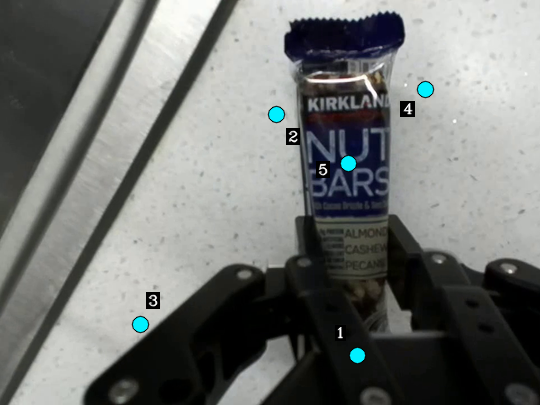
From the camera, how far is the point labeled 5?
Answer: 14.4 cm.
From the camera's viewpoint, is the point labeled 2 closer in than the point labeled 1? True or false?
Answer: False.
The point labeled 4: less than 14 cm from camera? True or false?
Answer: False.
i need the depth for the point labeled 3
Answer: 23.1 cm.
